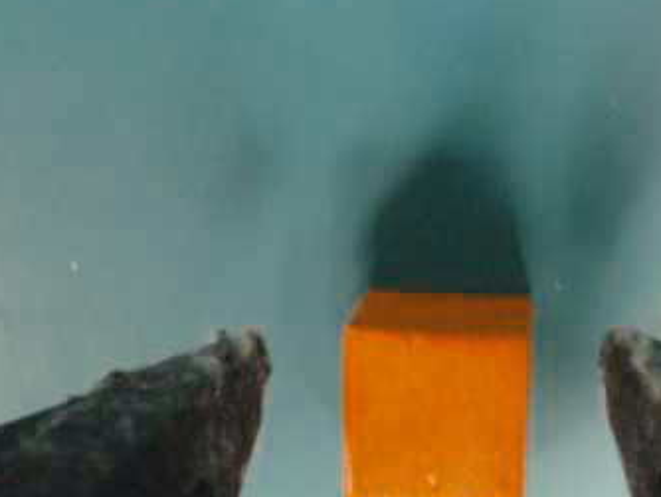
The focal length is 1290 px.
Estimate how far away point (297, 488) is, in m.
0.197
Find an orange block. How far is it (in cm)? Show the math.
Pixel: (438, 363)
Edge pixels: (346, 400), (528, 408)
Span in the image = √((528 − 346)² + (408 − 400)²) = 182 px
True span ≈ 2.4 cm
Distance from the camera = focal length × true span / span in the image = 1290 × 2.4 / 182 = 17.0 cm
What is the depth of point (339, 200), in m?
0.187
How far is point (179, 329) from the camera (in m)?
0.192
